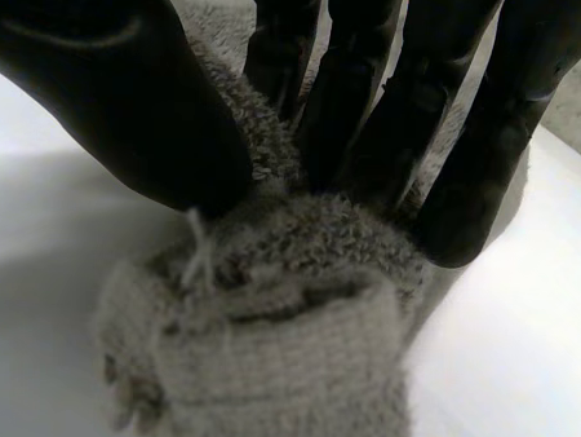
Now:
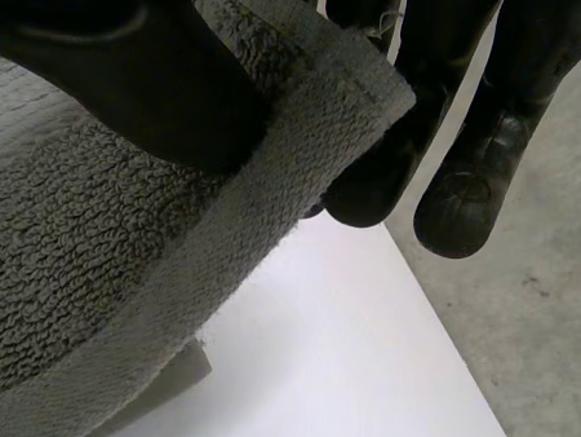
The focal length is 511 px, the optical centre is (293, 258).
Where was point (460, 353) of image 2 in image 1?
out of view
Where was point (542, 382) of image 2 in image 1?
out of view
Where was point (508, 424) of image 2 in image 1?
out of view
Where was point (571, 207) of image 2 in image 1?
out of view
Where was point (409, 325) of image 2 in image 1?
out of view
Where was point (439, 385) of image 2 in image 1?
out of view
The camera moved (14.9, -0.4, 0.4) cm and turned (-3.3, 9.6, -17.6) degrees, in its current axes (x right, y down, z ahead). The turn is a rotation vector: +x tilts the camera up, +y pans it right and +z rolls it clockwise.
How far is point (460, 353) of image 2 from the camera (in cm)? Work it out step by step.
Same point in image 1: out of view, so can't triangulate
Estimated depth ~ 56.6 cm
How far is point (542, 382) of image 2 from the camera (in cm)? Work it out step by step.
Same point in image 1: out of view, so can't triangulate
Estimated depth ~ 52.9 cm
